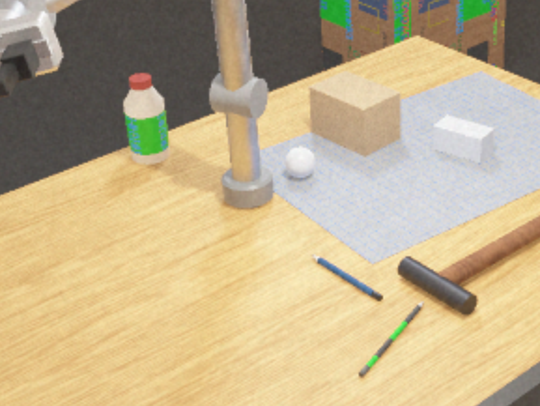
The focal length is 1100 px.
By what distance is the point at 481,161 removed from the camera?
155.4 cm

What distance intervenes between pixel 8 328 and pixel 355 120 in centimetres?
56.2

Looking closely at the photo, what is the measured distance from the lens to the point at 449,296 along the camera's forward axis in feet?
4.13

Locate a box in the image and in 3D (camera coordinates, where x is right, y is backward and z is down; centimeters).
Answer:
(355, 113), at (12.3, -157.1, -12.9)

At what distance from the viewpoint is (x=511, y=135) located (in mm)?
1620

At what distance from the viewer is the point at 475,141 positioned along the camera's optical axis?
5.056ft

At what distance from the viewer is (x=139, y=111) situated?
158.0cm

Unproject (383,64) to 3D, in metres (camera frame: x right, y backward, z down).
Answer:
(0.194, -1.870, -0.237)

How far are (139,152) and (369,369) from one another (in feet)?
1.90

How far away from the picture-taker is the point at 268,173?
59.21 inches

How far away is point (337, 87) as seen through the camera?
1.62 meters

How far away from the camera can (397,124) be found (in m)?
1.62

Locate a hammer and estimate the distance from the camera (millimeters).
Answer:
[496, 251], 1327 millimeters

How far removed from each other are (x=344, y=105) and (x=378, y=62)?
0.32m

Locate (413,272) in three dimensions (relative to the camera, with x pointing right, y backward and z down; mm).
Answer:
(171, -1303, 83)
